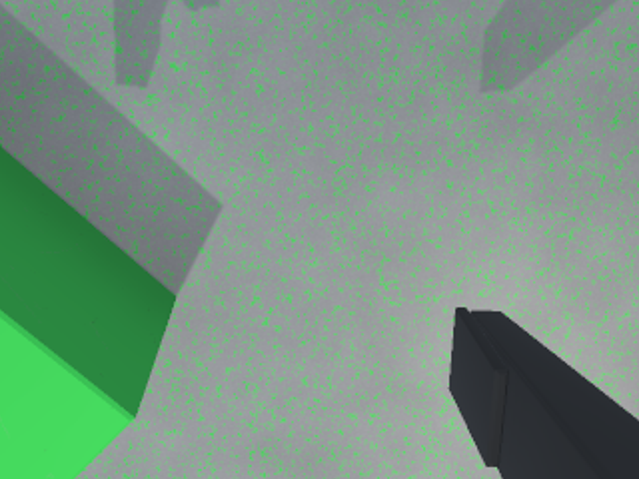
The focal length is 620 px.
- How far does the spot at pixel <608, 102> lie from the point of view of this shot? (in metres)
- 0.187 metres.
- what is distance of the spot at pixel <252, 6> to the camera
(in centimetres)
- 16.8 centimetres.
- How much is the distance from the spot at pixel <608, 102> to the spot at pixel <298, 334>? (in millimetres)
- 119 millimetres.
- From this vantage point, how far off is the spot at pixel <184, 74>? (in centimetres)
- 17.3 centimetres.
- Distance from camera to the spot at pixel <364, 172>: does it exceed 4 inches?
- Yes.
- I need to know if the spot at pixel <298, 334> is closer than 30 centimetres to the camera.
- Yes.
